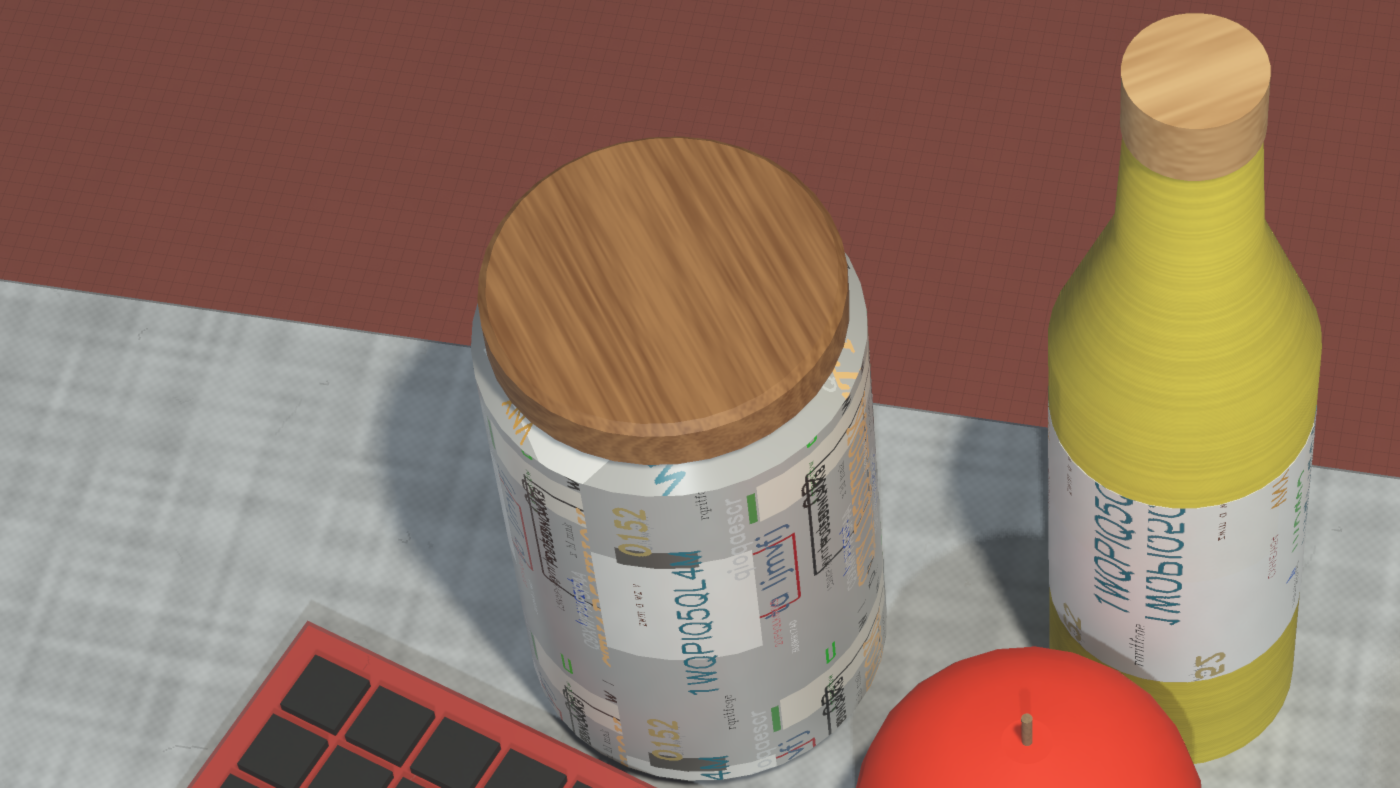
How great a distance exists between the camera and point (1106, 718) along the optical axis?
0.93m

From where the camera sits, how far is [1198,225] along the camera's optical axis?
84.9 cm

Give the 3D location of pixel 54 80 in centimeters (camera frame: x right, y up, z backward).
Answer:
(-35.2, 17.1, -224.6)

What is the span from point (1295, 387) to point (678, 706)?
17.4cm

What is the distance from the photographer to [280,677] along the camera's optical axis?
102.0 centimetres

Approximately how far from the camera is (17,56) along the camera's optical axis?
2.26 meters

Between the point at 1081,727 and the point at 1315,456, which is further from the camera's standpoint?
the point at 1315,456

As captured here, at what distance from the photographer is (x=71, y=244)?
2.18 metres

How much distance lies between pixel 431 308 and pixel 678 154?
1.22m

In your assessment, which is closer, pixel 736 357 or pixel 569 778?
pixel 736 357

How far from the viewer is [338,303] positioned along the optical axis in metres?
2.15

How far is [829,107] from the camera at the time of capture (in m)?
2.20

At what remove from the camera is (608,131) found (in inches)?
86.53

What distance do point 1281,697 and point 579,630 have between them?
0.18 meters

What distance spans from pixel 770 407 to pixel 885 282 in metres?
1.24

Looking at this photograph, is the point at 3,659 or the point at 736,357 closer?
the point at 736,357

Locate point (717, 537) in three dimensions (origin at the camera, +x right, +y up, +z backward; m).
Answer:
(0.004, -0.032, -0.916)
